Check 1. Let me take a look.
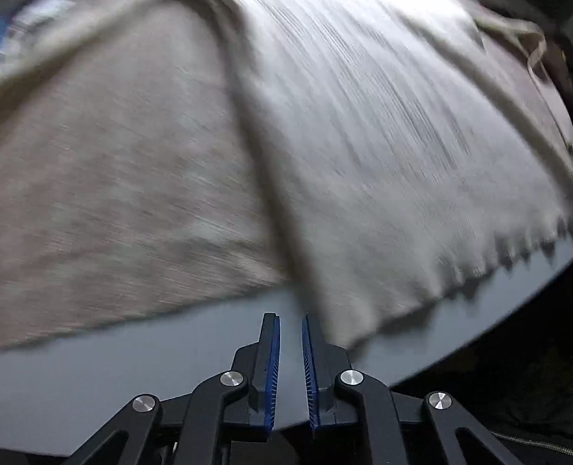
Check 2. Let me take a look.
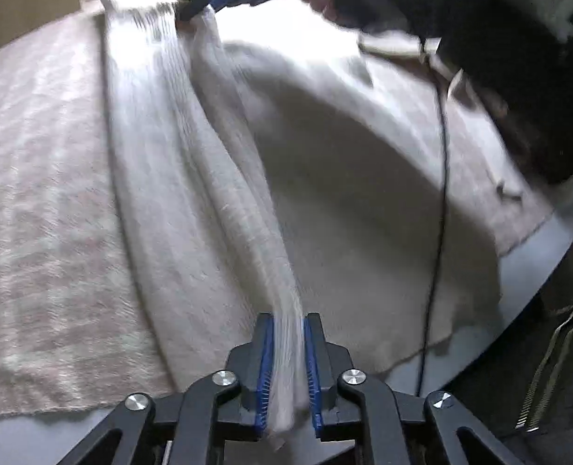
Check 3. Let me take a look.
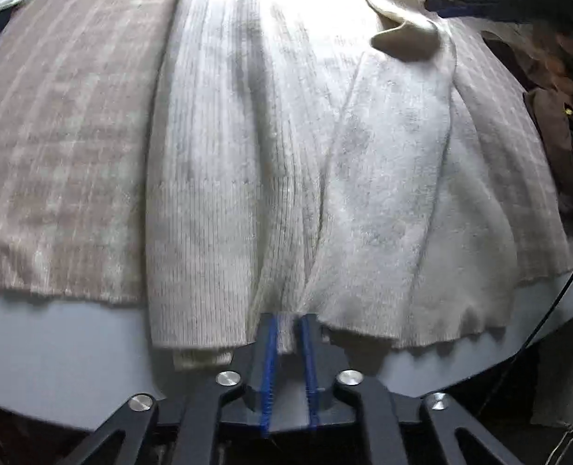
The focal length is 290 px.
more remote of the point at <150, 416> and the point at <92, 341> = point at <92, 341>
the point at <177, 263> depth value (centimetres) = 14.7
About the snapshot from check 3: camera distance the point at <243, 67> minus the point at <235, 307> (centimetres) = 5.7
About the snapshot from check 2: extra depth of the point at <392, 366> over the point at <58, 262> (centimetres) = 3.4
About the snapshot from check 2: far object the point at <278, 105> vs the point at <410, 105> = point at <410, 105>
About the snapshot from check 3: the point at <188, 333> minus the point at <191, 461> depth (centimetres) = 8.9
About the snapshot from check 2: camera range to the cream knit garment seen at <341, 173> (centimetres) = 21.2
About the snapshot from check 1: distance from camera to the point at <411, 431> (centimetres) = 6.8
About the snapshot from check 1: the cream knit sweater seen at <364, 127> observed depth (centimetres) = 22.6
